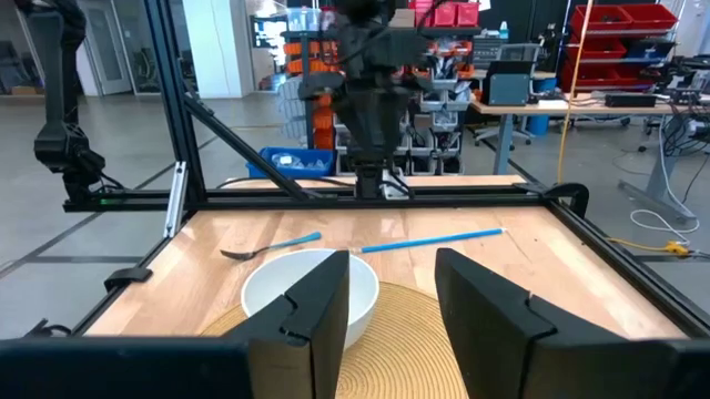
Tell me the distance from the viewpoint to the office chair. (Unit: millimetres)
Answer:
Around 3361 mm.
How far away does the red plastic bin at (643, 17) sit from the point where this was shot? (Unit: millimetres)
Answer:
Around 3931 mm.
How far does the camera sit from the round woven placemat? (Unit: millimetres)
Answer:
Around 400 mm.
